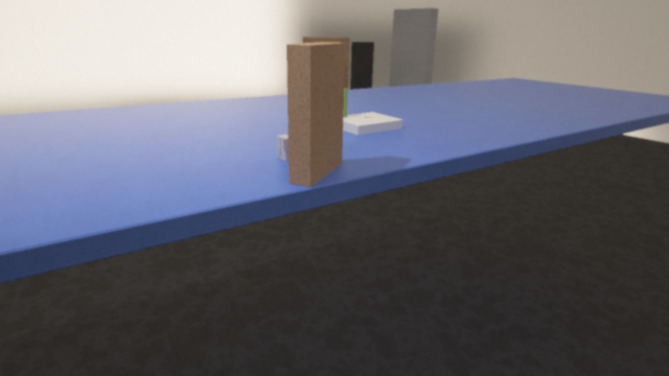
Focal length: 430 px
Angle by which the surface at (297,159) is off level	90 degrees
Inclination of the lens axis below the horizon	20 degrees
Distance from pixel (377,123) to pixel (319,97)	32.5 centimeters
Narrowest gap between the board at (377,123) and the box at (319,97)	18.6 centimeters
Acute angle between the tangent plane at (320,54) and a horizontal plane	90 degrees
